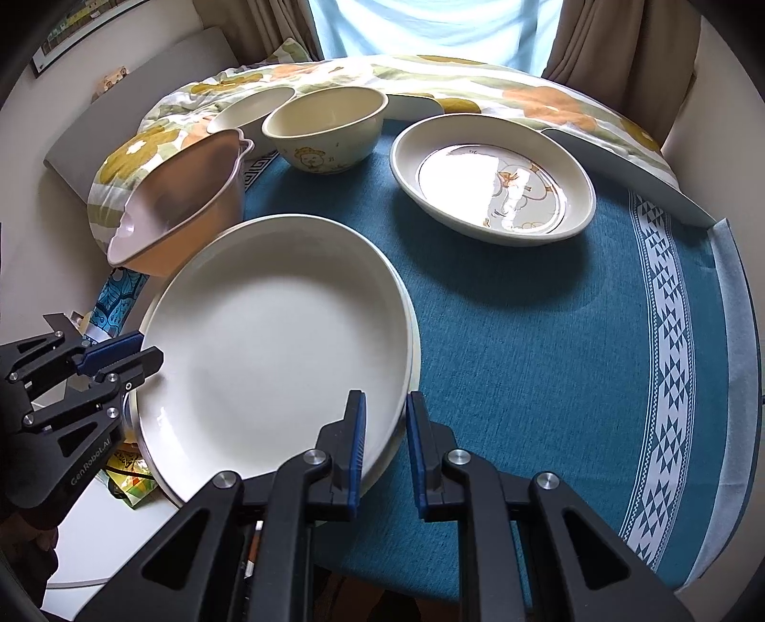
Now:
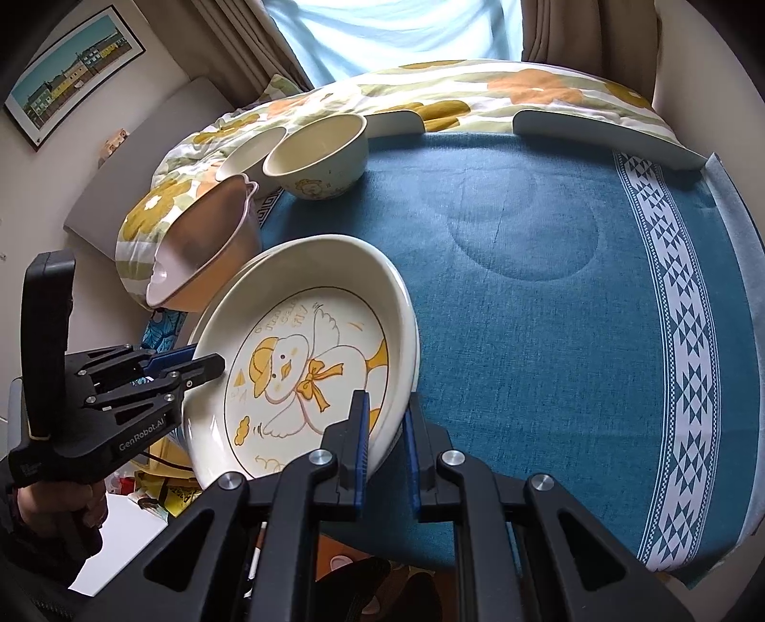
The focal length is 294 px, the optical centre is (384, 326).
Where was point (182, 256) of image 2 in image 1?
[155, 210]
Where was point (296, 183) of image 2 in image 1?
[297, 149]
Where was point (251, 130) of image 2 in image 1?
[252, 89]
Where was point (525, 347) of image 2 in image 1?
[521, 379]
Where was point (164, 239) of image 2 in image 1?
[138, 188]
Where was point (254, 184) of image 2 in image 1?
[249, 143]
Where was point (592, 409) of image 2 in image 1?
[576, 451]
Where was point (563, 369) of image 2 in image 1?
[555, 407]
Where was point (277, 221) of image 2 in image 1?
[264, 189]
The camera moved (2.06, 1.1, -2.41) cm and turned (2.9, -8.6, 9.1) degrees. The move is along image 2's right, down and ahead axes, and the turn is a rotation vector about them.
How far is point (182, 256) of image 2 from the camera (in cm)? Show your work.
Match in image 1: (155, 210)
Lens distortion: too large to triangulate
Depth ≈ 29.2 cm
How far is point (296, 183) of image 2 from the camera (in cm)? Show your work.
Match in image 1: (297, 149)
Lens distortion: too large to triangulate
Depth ≈ 23.9 cm
